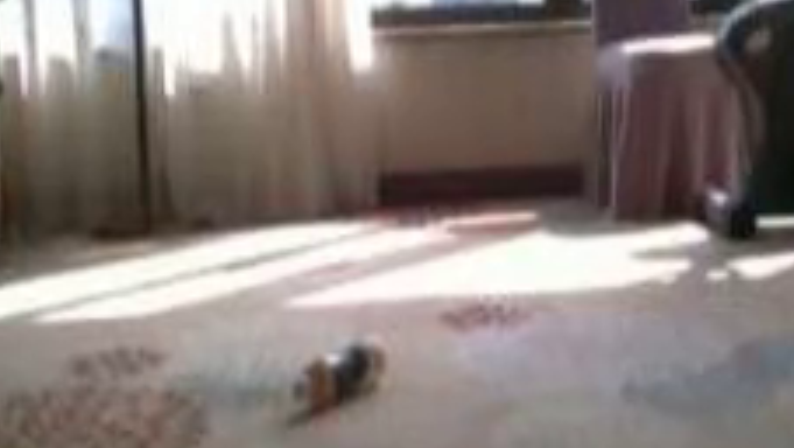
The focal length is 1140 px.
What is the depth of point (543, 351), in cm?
231.3
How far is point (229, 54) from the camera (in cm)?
398.6
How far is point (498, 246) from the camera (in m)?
3.349
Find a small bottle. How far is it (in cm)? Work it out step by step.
Location: (351, 369)
Edges: (294, 398), (382, 354)
Span in the image = sqrt((382 - 294)^2 + (398 - 354)^2) = 98 px
True span ≈ 18.3 cm
Distance from the camera = focal length * true span / span in the image = 1140 * 18.3 / 98 = 212.9 cm
